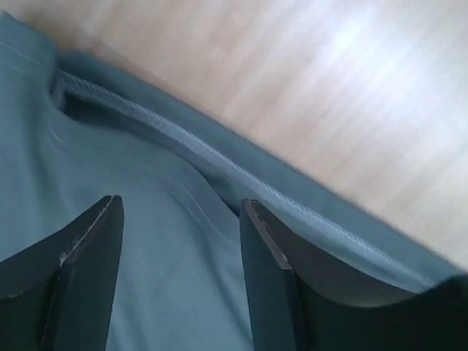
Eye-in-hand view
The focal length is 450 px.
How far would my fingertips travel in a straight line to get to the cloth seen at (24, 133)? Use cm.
12.1 cm
